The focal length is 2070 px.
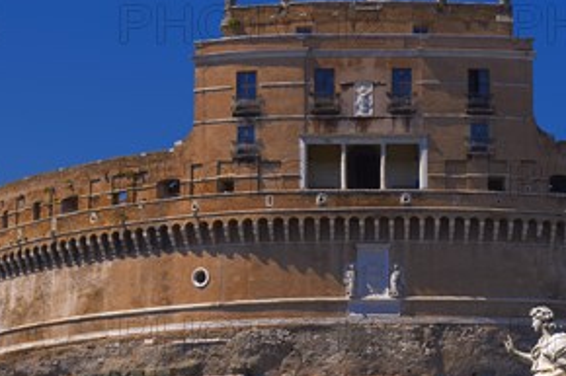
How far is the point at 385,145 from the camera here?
6976 centimetres

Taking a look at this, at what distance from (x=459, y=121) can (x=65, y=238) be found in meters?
14.6

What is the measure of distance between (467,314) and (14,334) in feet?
56.0

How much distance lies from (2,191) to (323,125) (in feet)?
45.6

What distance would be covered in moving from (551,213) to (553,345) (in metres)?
48.9

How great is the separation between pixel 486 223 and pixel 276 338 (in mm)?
7966

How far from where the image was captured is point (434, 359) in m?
67.9

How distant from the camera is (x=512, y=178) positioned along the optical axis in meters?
69.2

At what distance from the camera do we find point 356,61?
230 feet

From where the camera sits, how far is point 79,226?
238 ft

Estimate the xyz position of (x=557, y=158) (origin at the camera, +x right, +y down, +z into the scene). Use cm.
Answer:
(928, -99, 6999)

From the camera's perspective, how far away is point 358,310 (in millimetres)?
68337

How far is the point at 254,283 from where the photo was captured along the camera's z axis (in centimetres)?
6909

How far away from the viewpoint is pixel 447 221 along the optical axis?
68426 mm

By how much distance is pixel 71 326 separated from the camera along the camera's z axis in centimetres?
7264

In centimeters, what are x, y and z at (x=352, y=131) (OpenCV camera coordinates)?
(233, -190, 6953)

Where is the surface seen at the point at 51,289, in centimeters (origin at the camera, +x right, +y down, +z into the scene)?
(-820, 360, 7349)

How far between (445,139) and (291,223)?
589 cm
